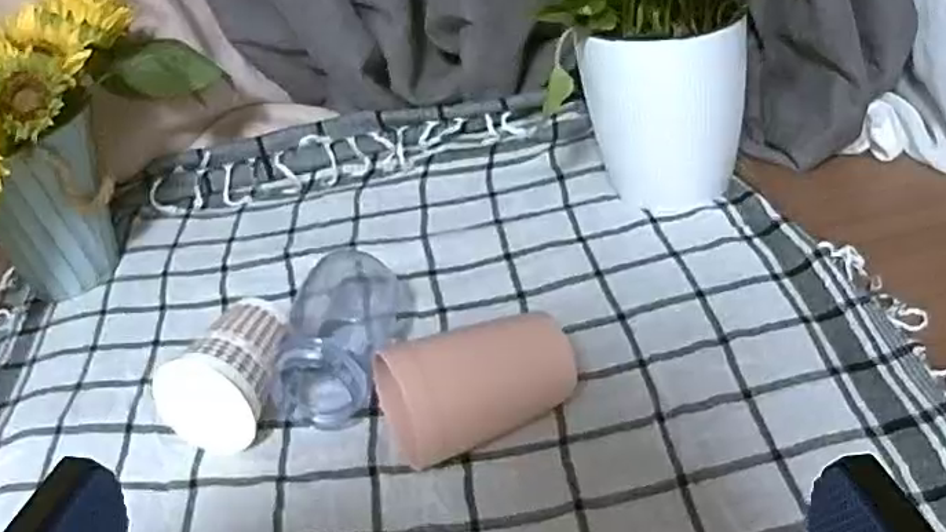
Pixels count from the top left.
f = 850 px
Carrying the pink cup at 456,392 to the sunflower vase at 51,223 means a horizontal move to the left in the frame.
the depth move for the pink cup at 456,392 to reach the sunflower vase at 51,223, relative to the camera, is farther
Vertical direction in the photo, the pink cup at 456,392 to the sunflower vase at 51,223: up.
